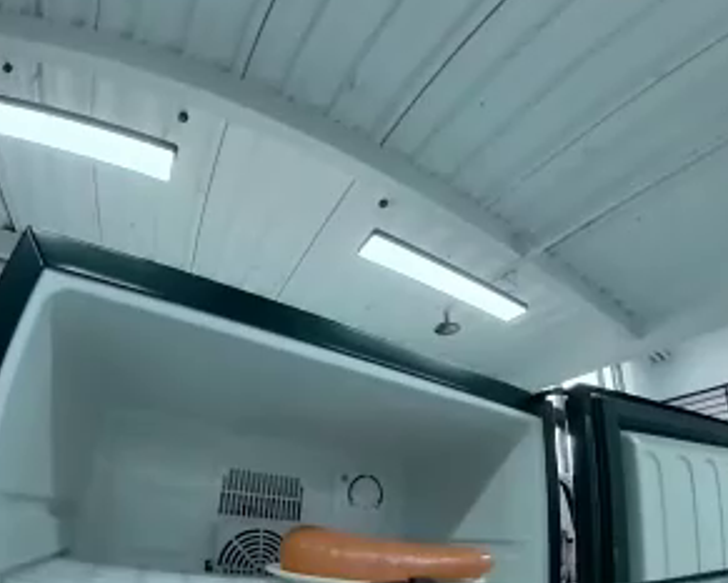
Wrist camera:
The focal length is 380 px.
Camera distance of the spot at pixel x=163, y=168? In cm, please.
169.9 centimetres from the camera.
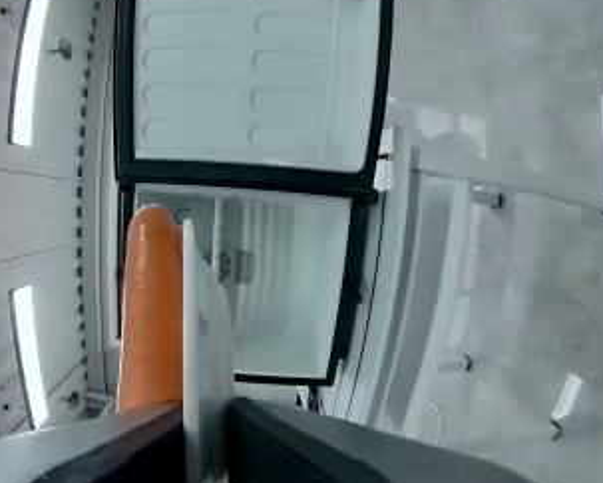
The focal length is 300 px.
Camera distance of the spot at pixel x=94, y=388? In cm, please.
304.8 centimetres from the camera.
